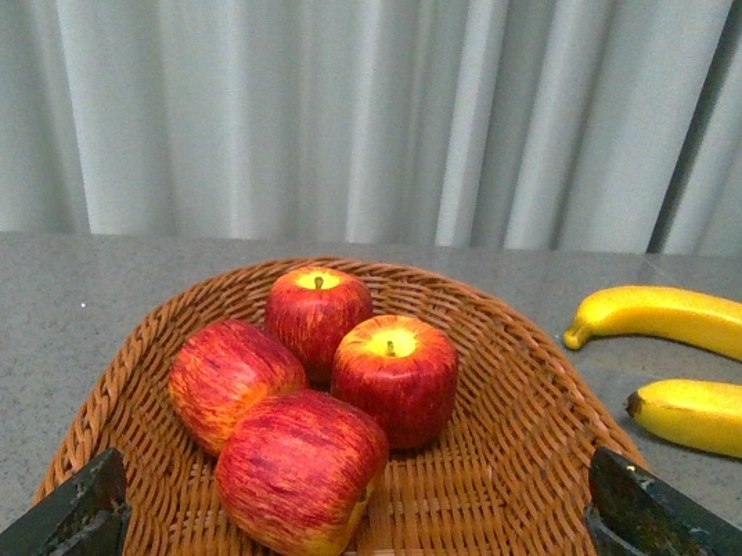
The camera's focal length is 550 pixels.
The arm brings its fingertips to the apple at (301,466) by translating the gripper 0.008 m left, 0.081 m down and 0.085 m forward.
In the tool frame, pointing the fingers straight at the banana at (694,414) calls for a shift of 0.219 m right and 0.125 m down.
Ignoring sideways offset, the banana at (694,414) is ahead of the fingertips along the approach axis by 0.173 m.
